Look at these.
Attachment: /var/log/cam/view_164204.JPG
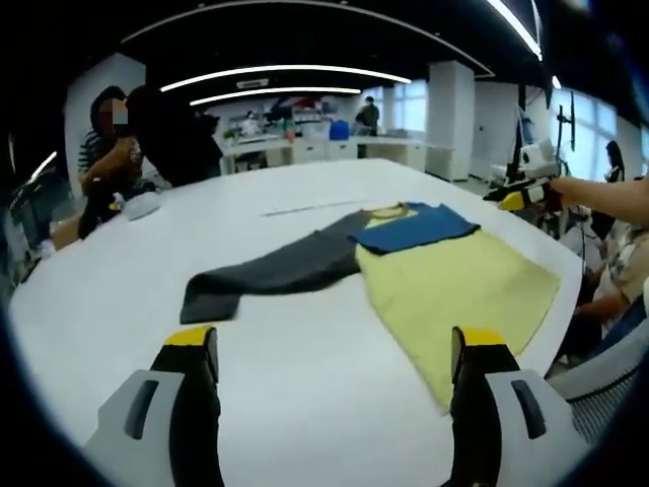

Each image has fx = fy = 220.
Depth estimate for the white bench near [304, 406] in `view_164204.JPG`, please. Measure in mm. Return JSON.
{"value_mm": 158}

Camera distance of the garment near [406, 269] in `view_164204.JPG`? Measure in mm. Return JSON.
{"value_mm": 334}

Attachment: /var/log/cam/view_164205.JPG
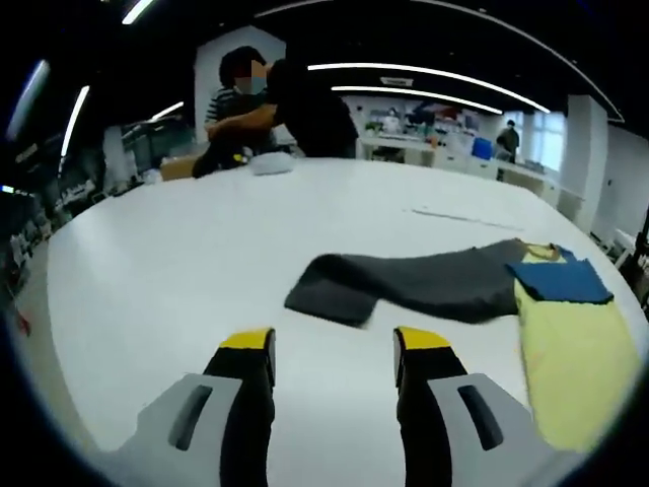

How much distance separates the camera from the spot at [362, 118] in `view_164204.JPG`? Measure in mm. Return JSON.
{"value_mm": 3362}

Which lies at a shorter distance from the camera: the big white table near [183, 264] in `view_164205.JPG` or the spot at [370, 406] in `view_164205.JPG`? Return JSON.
{"value": "spot at [370, 406] in `view_164205.JPG`"}

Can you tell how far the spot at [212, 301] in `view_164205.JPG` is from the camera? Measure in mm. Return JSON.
{"value_mm": 208}

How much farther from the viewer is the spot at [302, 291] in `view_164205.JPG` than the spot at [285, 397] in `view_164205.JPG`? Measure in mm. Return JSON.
{"value_mm": 96}

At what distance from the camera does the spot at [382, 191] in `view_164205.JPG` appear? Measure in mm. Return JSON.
{"value_mm": 554}

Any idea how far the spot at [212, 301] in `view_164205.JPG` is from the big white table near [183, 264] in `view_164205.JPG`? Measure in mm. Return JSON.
{"value_mm": 113}

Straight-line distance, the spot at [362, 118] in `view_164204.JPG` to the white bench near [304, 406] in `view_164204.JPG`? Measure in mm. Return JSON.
{"value_mm": 3979}

